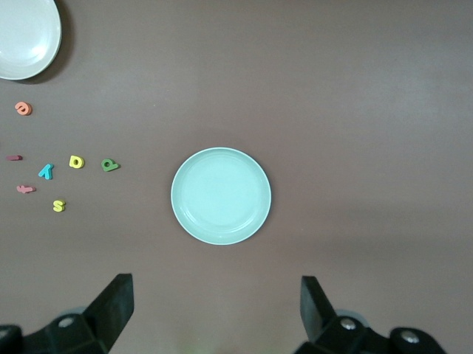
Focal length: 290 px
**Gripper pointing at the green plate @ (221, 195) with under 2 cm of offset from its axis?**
No

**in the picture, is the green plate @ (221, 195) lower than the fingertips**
No

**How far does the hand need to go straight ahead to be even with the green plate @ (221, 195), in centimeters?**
42

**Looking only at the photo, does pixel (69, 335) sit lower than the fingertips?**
Yes

